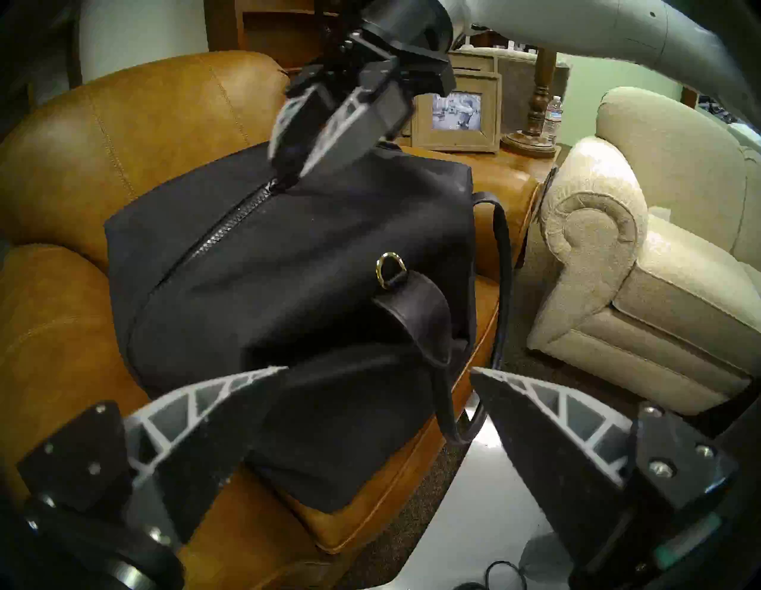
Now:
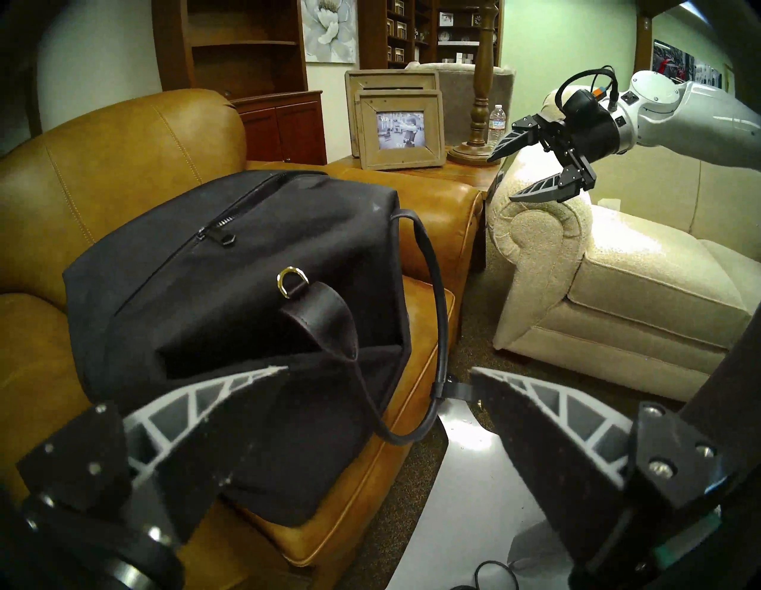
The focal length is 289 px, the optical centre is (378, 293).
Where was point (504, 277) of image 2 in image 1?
[541, 275]
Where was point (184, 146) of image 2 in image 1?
[235, 108]
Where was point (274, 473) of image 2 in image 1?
[322, 457]
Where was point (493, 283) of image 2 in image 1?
[528, 280]
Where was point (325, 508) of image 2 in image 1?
[362, 495]
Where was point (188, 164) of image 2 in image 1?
[238, 127]
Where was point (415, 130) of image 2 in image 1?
[471, 112]
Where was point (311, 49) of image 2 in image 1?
hidden
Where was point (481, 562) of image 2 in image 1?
[493, 561]
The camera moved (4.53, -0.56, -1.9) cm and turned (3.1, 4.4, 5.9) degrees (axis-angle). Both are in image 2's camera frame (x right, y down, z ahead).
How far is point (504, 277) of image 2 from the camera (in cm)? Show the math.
In image 1: (541, 275)
Lens distortion: small
Without the rotation = (541, 275) rotated by (-3.1, -4.4, -5.9) degrees = (511, 276)
Parallax in x = 511 - 504 = 7 px, too small to triangulate
Depth ~ 144.5 cm
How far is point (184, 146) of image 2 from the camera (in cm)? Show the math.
In image 1: (235, 108)
Lens distortion: too large to triangulate
Depth ~ 62.4 cm
